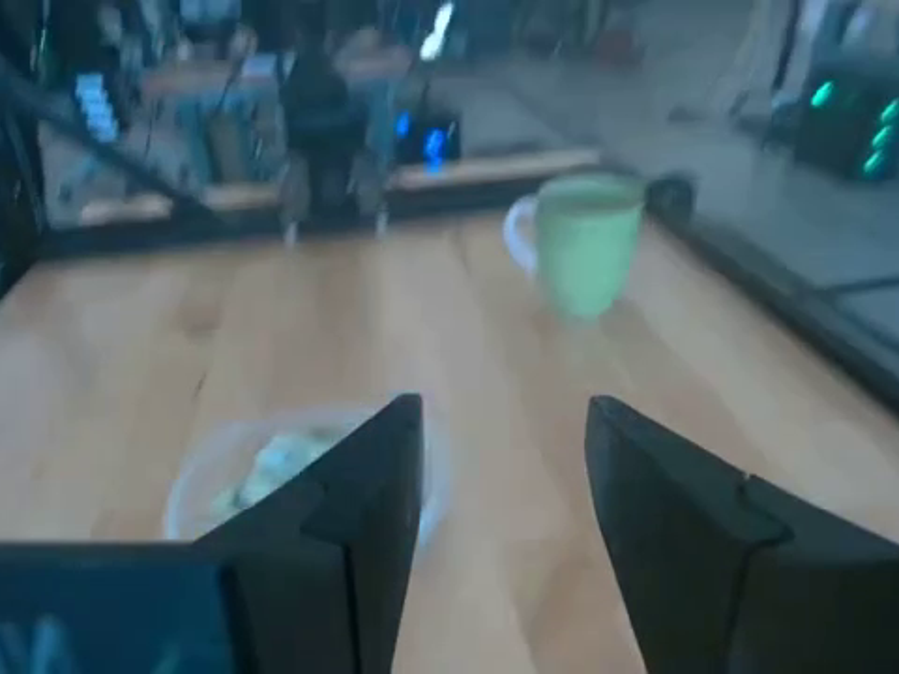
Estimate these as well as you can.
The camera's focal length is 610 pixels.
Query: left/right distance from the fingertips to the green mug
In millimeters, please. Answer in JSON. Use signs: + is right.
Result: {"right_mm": 98}
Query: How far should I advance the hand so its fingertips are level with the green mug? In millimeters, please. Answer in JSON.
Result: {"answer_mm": 396}
